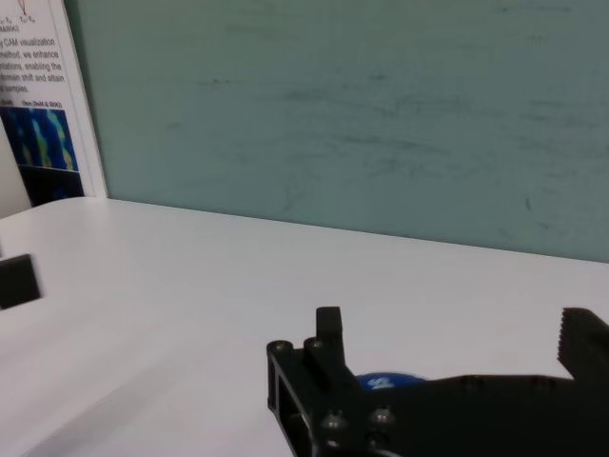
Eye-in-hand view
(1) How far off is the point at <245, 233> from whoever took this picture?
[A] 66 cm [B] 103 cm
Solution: [A]
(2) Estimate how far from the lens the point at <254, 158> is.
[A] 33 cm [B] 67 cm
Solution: [B]
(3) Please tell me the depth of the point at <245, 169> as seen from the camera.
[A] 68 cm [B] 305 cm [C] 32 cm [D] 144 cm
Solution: [A]
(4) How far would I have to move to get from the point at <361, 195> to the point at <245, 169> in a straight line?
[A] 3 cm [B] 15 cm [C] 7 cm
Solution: [B]
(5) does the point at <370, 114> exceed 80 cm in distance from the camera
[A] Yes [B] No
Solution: [B]
